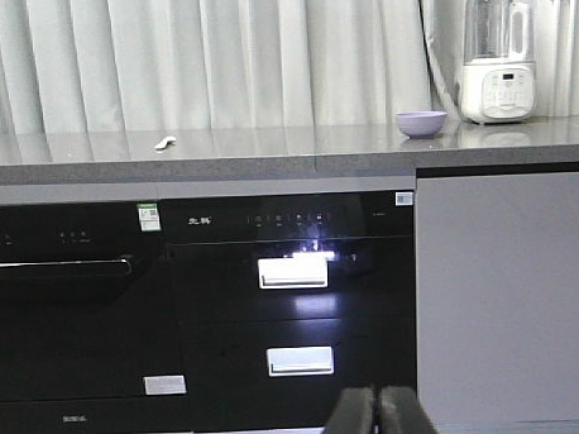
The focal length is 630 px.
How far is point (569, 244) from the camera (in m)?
1.50
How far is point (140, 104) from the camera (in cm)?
200.1
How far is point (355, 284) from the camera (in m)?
1.53
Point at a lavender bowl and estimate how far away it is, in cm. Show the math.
Position in the image: (417, 125)
Edges: (397, 124), (443, 124)
Size in the image = 443 − 397 = 46 px
True size ≈ 11.3 cm
Depth = focal length × true size / size in the image = 630 × 11.3 / 46 = 154.8 cm
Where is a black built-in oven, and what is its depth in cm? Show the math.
Position in the image: (296, 284)
Edges: (179, 316), (414, 305)
Size in the image = √((414 − 179)² + (316 − 305)²) = 235 px
True size ≈ 57.6 cm
Depth = focal length × true size / size in the image = 630 × 57.6 / 235 = 154.4 cm
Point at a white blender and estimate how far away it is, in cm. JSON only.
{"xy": [498, 75], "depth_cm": 176.9}
